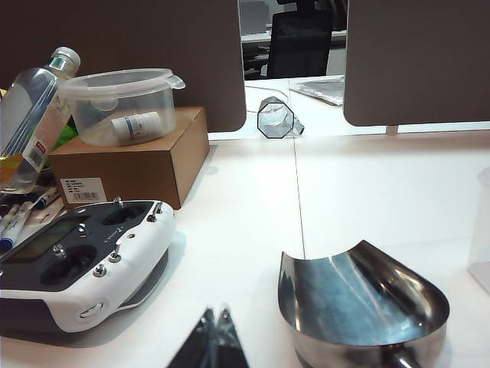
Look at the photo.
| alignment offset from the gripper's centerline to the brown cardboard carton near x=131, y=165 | left 15.6 centimeters, down 12.5 centimeters |
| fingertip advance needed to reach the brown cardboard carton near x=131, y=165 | 35.7 centimeters |
